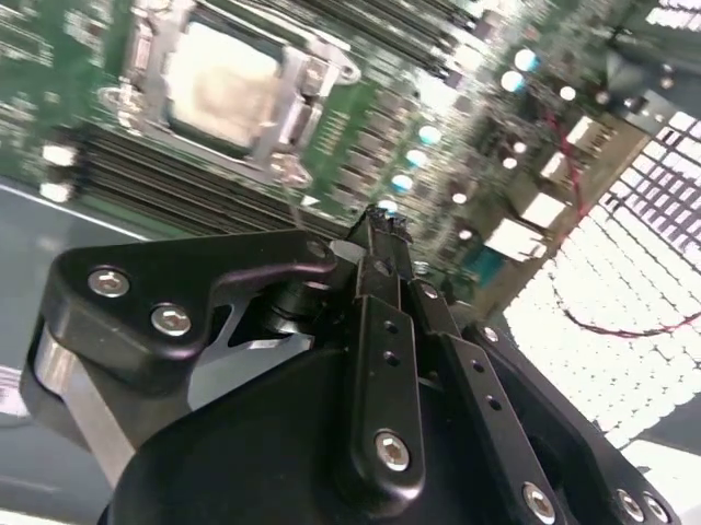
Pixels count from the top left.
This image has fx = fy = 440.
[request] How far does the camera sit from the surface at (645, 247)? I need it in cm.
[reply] The surface at (645, 247) sits about 15.5cm away.
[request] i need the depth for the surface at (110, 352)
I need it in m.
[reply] It's 0.066m away.
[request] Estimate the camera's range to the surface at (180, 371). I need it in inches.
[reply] 2.7in.
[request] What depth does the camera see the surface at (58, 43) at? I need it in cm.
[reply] Looks like 18.5cm.
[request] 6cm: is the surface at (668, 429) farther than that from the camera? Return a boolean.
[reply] true
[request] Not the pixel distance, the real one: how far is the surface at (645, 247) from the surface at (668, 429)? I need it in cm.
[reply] The distance is about 6.3cm.
